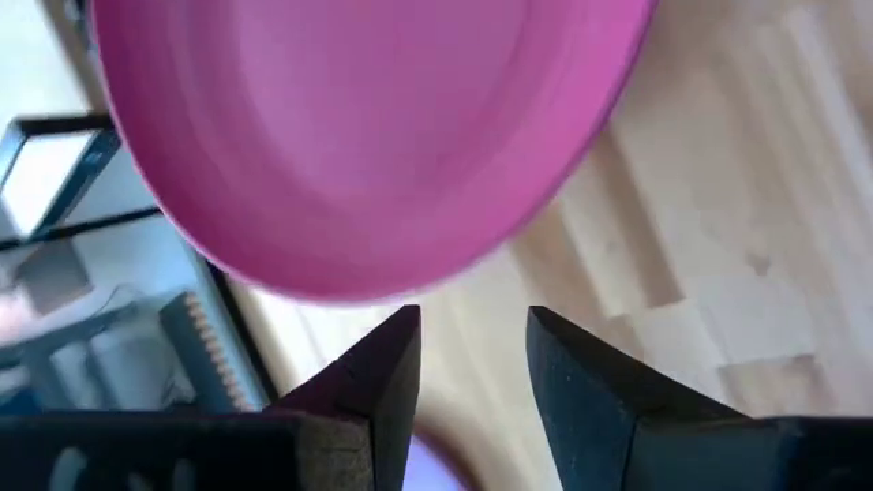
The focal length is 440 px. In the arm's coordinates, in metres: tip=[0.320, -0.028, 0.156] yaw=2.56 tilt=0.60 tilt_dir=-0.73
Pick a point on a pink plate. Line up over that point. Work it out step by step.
Pink plate: pixel (356, 131)
Where the gripper would land: (629, 216)
Offset right in the image: about -0.067 m
Offset up in the image: about 0.047 m
Image right, in the arm's axes = (cos(yaw), sin(yaw)) = (cos(2.56), sin(2.56)) = (-0.836, 0.549)
Image up, in the arm's axes = (-sin(yaw), cos(yaw)) = (-0.549, -0.836)
Move = offset right * image right + offset up * image up = -0.067 * (-0.836, 0.549) + 0.047 * (-0.549, -0.836) = (0.030, -0.076) m
New position = tip + move = (0.320, -0.028) + (0.030, -0.076) = (0.350, -0.104) m
Length of the move = sqrt(0.030^2 + (-0.076)^2) = 0.082 m
Lined up before moving (within 0.02 m)? 0.082 >= 0.02, so no
